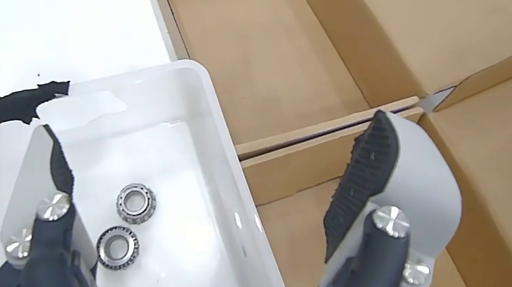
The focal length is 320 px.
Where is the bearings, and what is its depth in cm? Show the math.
Location: (137, 201)
Opposite edges: (136, 184), (136, 224)
Span in pixels = 224 - 184 = 40 px
Real span ≈ 3.7 cm
Distance from the camera = focal length * real span / span in pixels = 320 * 3.7 / 40 = 29.6 cm
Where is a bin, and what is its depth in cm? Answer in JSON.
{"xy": [220, 124], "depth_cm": 25.7}
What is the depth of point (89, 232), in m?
0.303
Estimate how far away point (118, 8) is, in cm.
42.2
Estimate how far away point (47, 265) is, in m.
0.074
